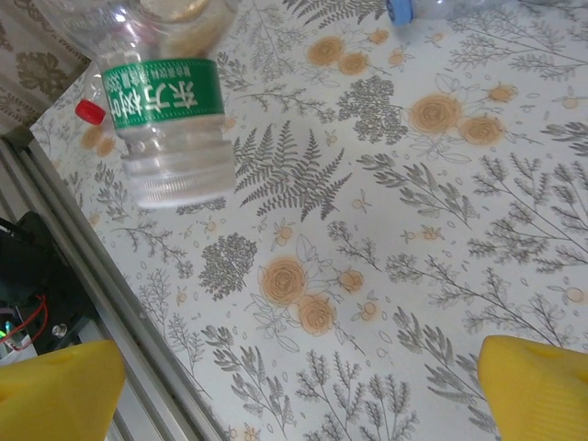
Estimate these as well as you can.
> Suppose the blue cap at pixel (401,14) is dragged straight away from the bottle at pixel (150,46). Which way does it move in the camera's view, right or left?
right
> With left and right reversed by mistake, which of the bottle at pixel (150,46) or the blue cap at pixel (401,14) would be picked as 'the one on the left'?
the blue cap
